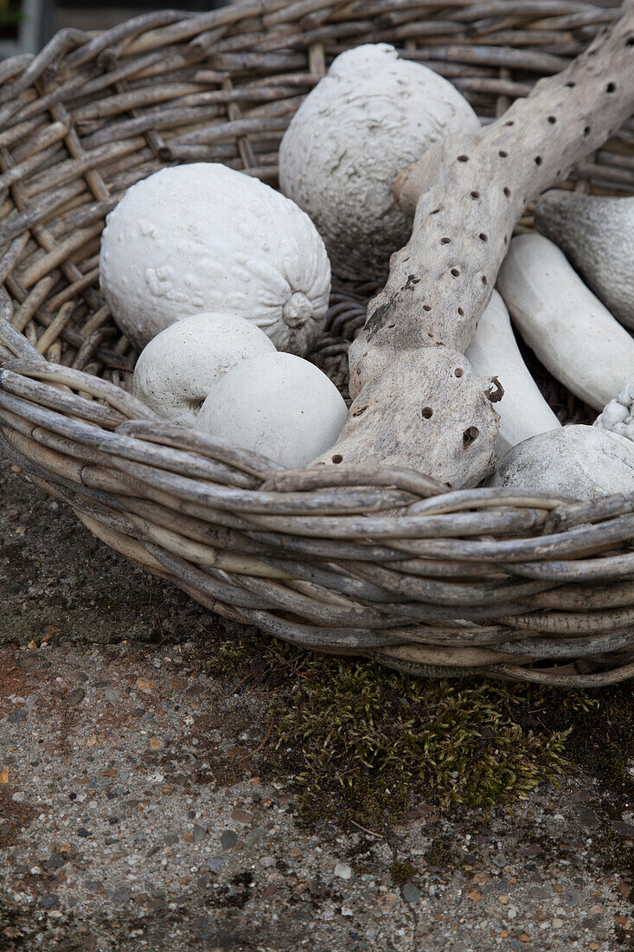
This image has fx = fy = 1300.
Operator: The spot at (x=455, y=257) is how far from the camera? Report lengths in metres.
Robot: Maybe 0.636 m.
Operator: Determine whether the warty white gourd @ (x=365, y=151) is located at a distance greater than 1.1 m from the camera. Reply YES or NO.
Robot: NO
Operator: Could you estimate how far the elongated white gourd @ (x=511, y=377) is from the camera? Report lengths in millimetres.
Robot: About 649 mm.
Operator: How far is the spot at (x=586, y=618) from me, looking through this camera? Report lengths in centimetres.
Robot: I'd estimate 48.6 cm.
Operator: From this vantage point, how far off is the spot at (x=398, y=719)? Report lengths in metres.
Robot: It's about 0.514 m away.
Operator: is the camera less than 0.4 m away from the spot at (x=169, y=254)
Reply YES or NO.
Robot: NO
